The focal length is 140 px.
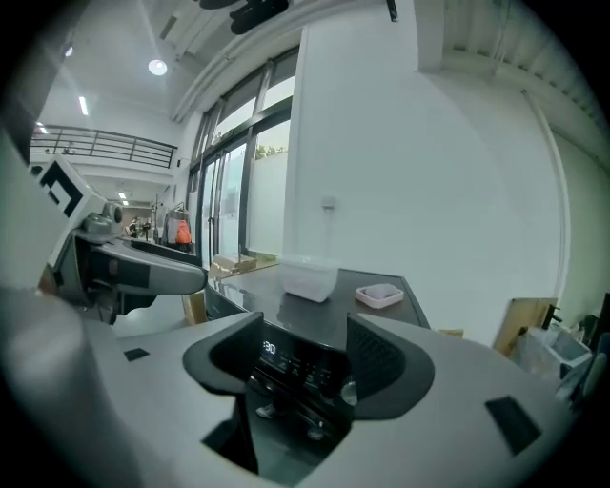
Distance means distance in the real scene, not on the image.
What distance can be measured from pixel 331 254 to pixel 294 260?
0.70 meters

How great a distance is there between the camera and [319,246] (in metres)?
1.06

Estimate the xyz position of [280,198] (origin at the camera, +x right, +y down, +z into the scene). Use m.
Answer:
(-0.274, -0.516, 1.628)

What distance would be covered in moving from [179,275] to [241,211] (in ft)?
6.73

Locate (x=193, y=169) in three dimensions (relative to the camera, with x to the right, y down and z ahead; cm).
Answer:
(-301.1, -199.7, 306.7)

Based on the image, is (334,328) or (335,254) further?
(335,254)

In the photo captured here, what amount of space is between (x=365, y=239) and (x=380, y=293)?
61.8 centimetres

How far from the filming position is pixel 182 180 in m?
3.08

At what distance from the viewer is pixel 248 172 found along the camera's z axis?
74.45 inches

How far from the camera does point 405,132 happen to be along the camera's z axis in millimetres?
696

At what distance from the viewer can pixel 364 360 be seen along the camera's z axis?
2.69 inches

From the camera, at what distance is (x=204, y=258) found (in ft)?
8.94

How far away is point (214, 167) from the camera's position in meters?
2.45

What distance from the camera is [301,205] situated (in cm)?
111.8

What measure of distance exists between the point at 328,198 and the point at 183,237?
2793 millimetres

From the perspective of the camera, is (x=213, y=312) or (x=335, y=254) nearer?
(x=213, y=312)

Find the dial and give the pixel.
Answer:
(348, 391)

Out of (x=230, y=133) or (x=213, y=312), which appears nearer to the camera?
(x=213, y=312)
